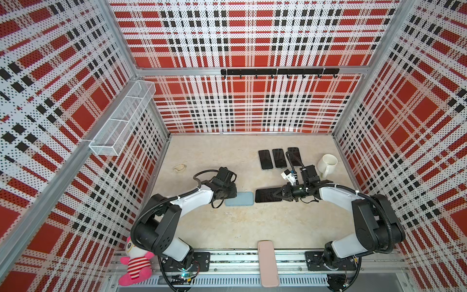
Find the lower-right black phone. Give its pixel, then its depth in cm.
(280, 161), 106.7 cm
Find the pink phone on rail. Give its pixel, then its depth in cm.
(269, 270), 71.1 cm
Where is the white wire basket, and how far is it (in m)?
(112, 135), 0.708 m
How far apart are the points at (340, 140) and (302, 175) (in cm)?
64.2
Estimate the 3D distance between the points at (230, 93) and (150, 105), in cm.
47.6
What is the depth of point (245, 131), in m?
1.282
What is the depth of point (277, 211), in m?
0.895
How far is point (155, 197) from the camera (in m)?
0.481
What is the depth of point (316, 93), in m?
1.041
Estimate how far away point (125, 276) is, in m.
0.676
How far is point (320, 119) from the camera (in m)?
1.192
